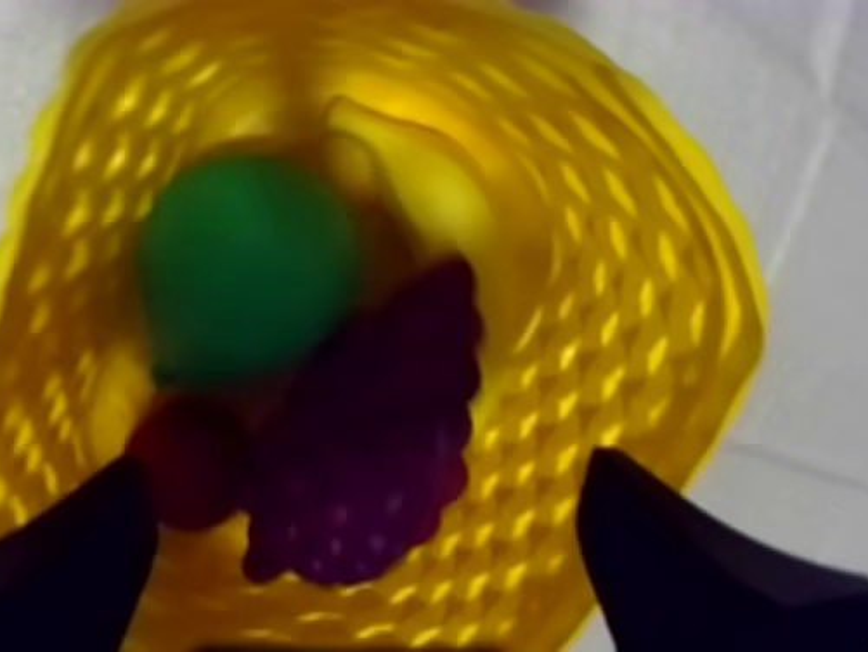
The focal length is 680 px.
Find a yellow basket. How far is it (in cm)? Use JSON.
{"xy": [643, 245], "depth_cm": 19.0}
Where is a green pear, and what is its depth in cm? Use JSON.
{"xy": [246, 260], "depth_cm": 17.2}
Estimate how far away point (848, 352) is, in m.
0.296
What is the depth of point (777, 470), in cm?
31.2
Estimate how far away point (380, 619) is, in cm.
23.2
